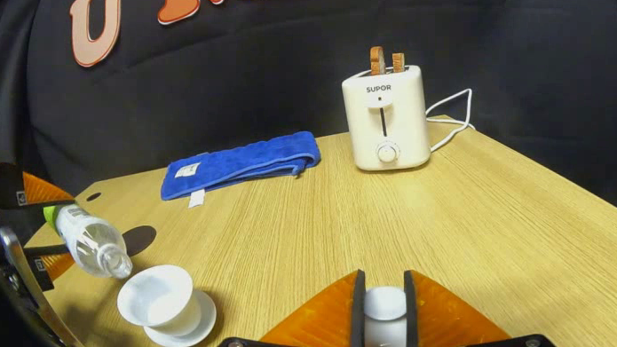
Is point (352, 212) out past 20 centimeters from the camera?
yes
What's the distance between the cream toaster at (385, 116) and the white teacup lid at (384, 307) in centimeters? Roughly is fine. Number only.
35
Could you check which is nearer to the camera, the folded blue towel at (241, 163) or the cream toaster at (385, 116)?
cream toaster
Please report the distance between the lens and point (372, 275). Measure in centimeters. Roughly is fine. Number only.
24
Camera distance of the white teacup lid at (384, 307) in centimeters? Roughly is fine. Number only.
11
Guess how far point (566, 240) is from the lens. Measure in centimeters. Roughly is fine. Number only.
18
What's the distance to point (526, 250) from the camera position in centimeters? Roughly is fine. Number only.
19
